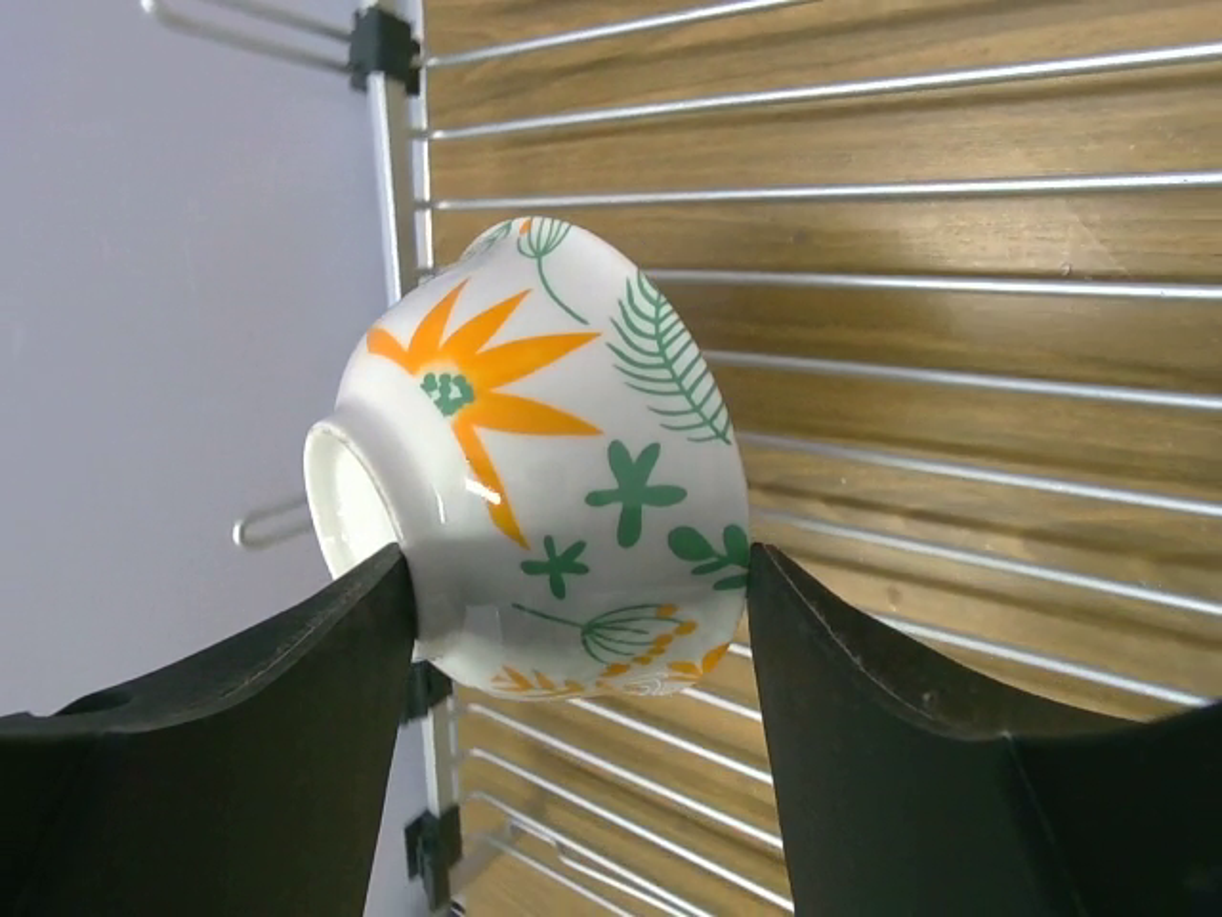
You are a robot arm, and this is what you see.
### In this picture, how far from the camera is the dish rack at (927, 224) in cm?
~22.4 cm.

### For a 4 cm opening, is the leaf-patterned bowl at (527, 430) narrow enough?
No.

